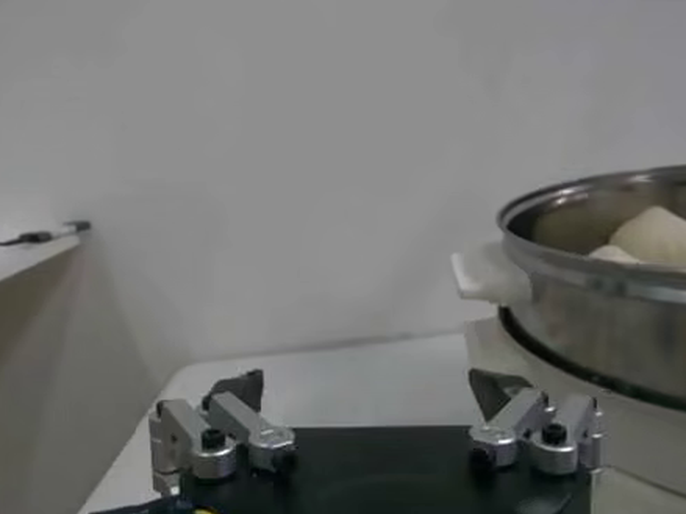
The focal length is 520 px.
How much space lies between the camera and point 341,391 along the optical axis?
0.598m

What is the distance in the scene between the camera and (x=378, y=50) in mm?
612

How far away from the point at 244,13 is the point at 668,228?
50.4 cm

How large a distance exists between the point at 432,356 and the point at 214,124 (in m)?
0.400

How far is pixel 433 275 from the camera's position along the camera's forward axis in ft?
2.248

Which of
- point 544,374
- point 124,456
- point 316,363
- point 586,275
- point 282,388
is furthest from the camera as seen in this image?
point 316,363

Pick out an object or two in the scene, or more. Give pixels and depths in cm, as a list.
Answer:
- steamer (649, 286): 24.4 cm

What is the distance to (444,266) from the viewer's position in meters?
0.681

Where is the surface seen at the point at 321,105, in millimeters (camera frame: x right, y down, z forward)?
(-27, -186, 633)

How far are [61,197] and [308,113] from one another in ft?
1.149

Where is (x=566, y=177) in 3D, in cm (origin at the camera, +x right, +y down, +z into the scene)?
(27.9, -9.9, 64.1)

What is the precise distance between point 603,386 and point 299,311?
479mm

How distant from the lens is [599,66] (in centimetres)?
60.2

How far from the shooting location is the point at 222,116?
0.642m

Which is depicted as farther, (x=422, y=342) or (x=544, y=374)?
(x=422, y=342)

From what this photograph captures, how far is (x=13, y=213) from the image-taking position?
0.690m

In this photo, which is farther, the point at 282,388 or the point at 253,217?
the point at 253,217

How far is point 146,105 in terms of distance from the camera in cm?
64.3
